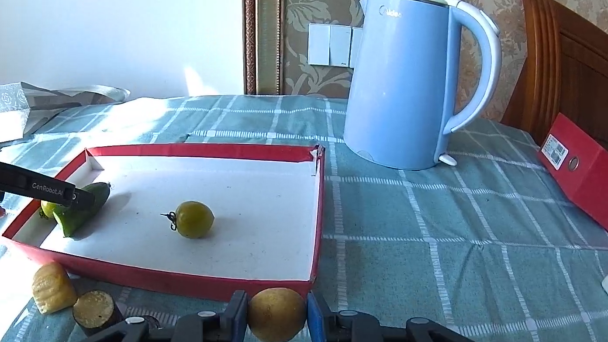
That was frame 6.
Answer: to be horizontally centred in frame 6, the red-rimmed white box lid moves right.
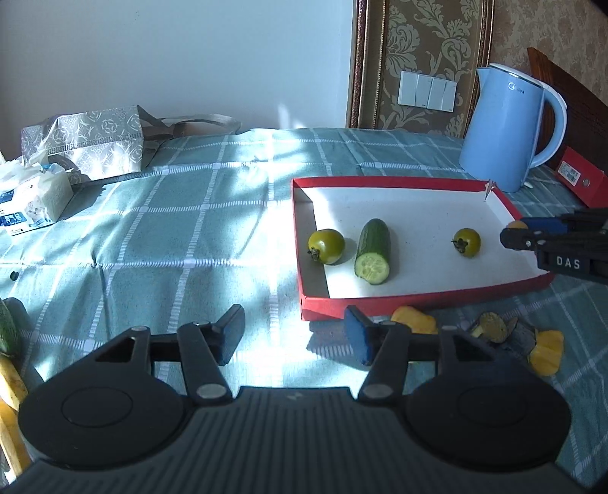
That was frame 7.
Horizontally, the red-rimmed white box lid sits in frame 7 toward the right.
